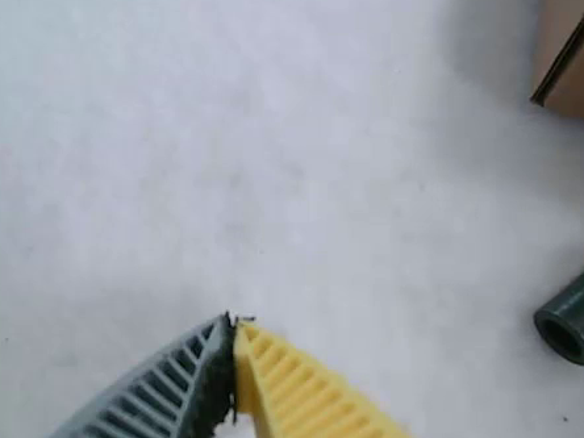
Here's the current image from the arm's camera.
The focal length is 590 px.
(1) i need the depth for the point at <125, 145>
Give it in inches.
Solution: Somewhere near 7.5 in.
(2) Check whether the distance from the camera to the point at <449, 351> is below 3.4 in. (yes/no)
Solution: no
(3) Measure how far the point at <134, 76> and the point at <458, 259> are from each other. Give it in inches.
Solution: The distance is about 4.8 in.
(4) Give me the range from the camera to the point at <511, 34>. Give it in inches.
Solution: Estimated at 8.0 in.
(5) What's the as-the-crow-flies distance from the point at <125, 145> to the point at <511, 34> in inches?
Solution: Around 5.2 in.
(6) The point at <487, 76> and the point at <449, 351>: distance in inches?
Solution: It comes to 3.6 in.
